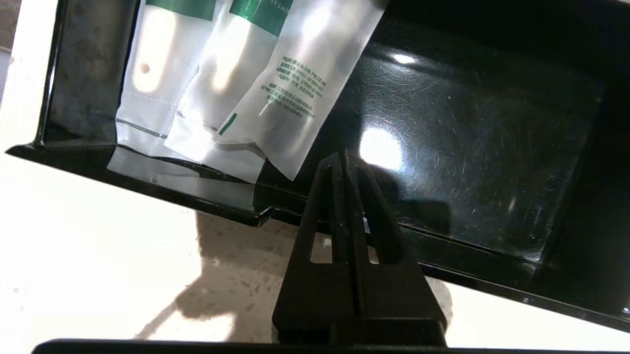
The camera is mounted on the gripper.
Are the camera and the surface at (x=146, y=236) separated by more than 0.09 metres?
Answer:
Yes.
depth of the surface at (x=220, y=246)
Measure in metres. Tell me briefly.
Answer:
Measured from the camera, the surface at (x=220, y=246) is 0.157 metres away.
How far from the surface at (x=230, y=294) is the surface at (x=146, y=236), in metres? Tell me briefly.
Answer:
The 3D distance between the surface at (x=146, y=236) and the surface at (x=230, y=294) comes to 0.051 metres.
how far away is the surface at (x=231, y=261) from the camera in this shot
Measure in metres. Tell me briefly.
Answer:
The surface at (x=231, y=261) sits 0.157 metres from the camera.
